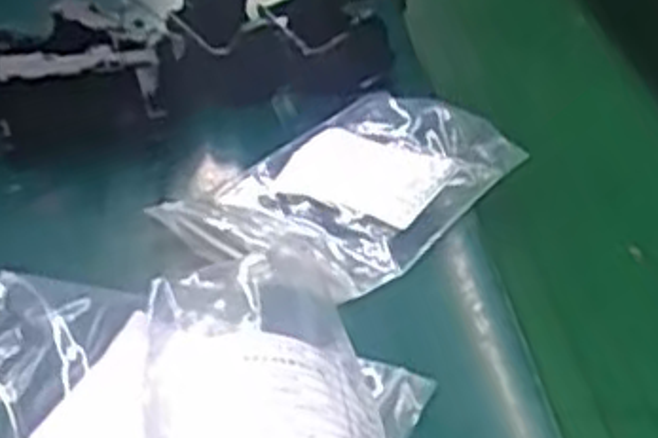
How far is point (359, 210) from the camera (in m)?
0.469
